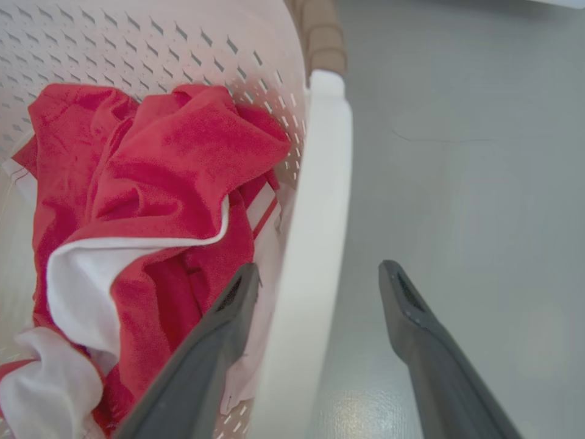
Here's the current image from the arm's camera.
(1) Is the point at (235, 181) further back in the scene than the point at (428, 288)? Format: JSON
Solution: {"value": false}
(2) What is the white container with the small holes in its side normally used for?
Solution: Holding laundry
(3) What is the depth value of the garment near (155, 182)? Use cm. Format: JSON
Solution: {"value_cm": 13.1}
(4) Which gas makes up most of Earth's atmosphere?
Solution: Nitrogen
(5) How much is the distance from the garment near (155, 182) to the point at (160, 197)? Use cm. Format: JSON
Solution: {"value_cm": 0.7}
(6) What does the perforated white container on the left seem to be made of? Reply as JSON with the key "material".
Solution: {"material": "plastic"}
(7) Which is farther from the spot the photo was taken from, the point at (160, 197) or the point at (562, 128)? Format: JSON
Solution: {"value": "point at (562, 128)"}
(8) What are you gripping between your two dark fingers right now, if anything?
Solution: Nothing
